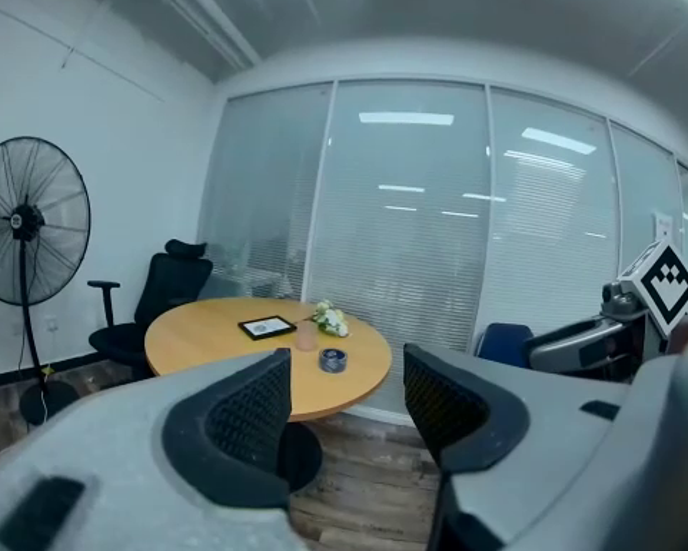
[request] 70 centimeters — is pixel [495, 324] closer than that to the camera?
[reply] no
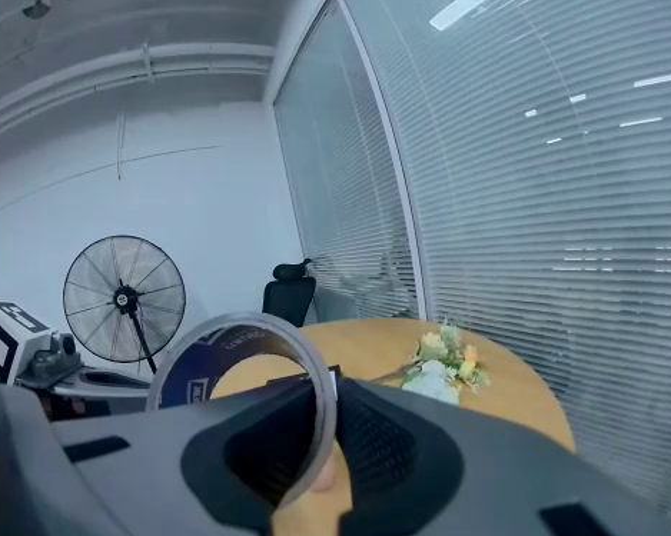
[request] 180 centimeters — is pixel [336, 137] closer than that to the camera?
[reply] yes
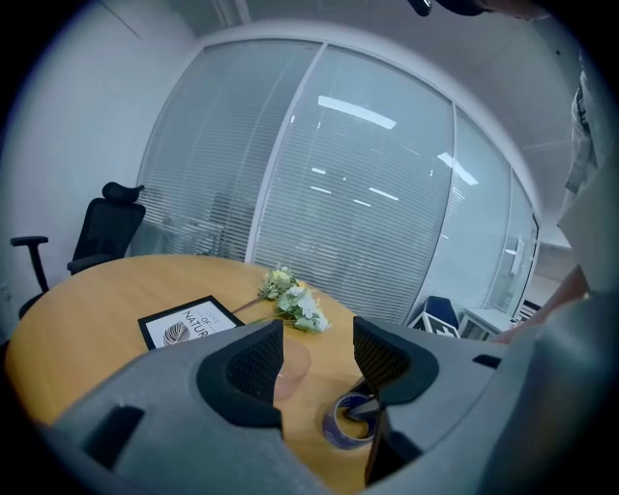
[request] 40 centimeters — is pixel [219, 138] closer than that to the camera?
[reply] no
